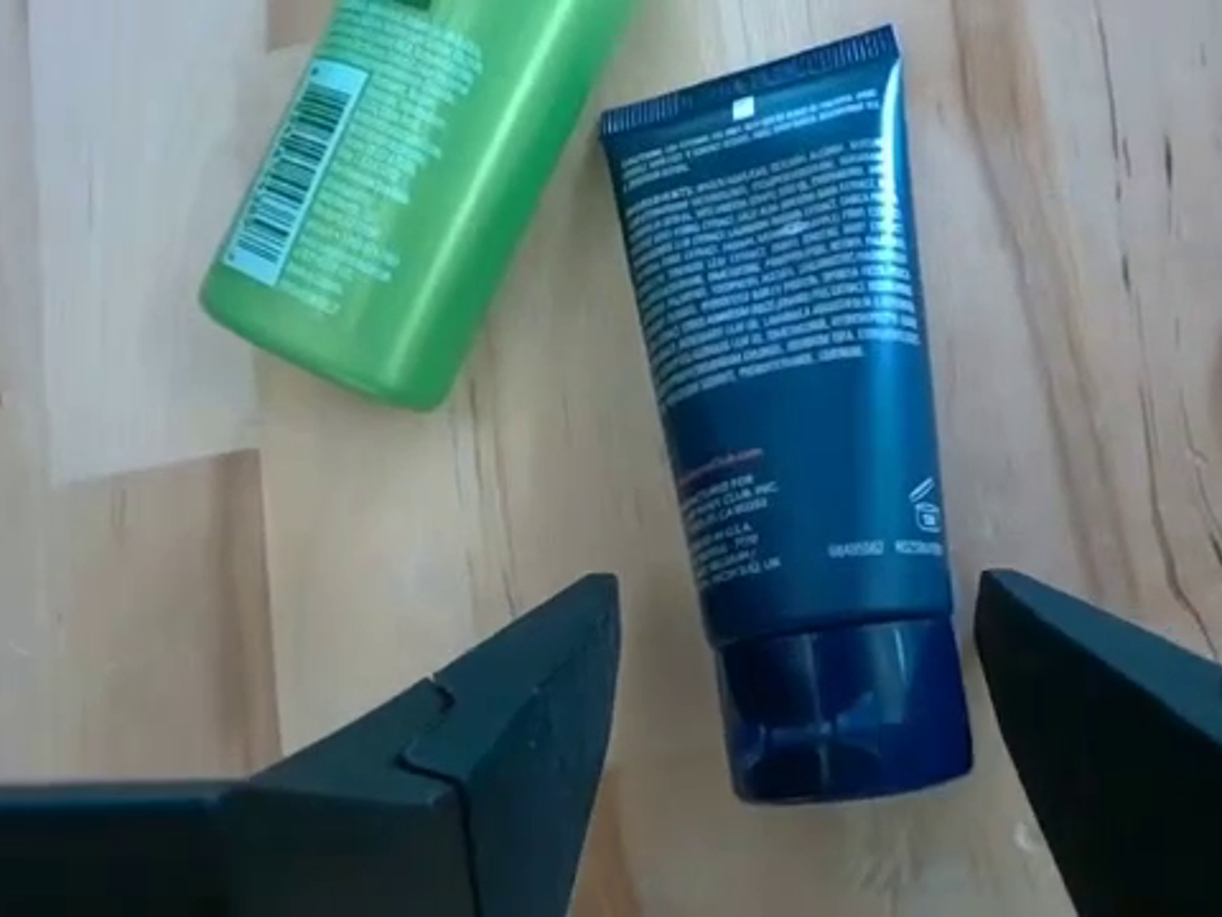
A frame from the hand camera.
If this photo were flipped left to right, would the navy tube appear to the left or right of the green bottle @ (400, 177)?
Left.
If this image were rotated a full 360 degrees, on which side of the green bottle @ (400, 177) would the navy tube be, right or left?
Right.
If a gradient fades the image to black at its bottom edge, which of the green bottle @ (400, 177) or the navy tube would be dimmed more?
The navy tube.
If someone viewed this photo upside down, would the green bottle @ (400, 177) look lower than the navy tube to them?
Yes.
